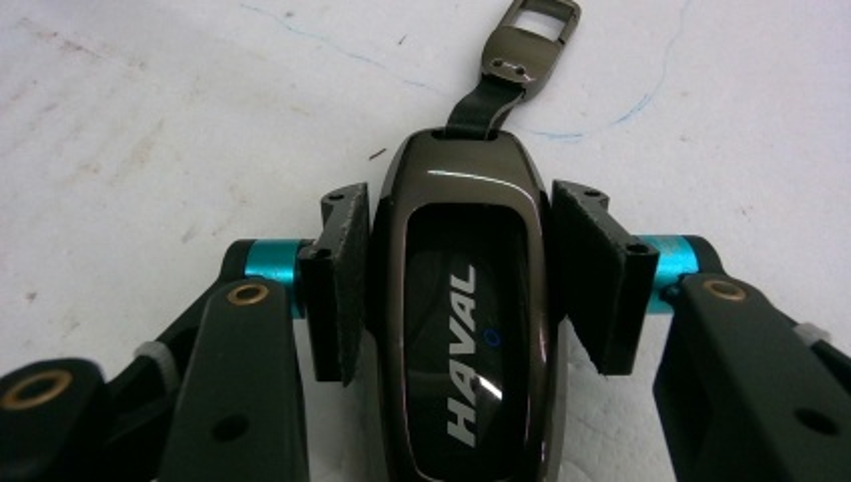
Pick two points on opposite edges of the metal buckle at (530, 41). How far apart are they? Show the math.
Real size: about 2.0 cm
Opposite edges: (498, 24), (557, 55)
Size in the image = sqrt((557 - 498)^2 + (55 - 24)^2) = 67 px
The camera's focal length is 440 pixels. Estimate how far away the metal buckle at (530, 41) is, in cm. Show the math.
Depth = focal length * real size / size in the image = 440 * 2.0 / 67 = 13.1 cm
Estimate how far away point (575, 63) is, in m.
0.13
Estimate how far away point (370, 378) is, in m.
0.08
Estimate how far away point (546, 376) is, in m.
0.08
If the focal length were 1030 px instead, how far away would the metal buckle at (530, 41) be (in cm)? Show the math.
Depth = focal length * real size / size in the image = 1030 * 2.0 / 67 = 30.7 cm
